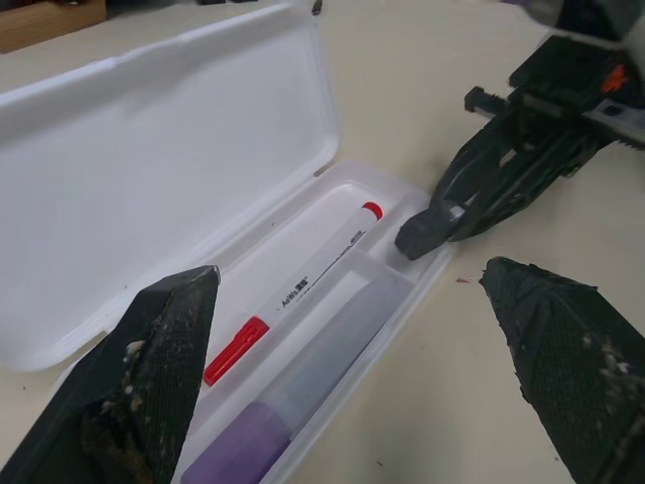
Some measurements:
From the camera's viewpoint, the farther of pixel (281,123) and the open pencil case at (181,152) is pixel (281,123).
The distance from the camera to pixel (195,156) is 19.1 cm.
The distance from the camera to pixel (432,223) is 19.0 cm.
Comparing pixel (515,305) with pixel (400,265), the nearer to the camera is pixel (515,305).
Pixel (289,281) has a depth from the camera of 20.5 cm.
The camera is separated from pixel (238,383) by 17.1 cm.
